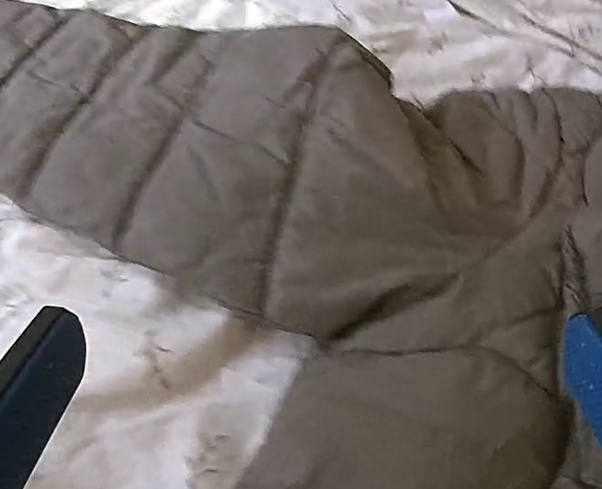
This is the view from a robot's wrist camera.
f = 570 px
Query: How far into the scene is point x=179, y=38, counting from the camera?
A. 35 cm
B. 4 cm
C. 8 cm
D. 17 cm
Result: A.
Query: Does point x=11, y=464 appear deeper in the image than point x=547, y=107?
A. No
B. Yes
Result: A.
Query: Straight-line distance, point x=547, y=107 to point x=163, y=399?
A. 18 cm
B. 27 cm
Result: B.
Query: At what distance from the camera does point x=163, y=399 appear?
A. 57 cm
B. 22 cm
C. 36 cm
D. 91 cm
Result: B.
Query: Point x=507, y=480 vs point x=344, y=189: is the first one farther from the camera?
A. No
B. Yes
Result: A.
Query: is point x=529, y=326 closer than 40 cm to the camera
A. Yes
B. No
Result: A.
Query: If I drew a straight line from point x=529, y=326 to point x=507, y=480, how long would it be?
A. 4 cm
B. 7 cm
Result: B.
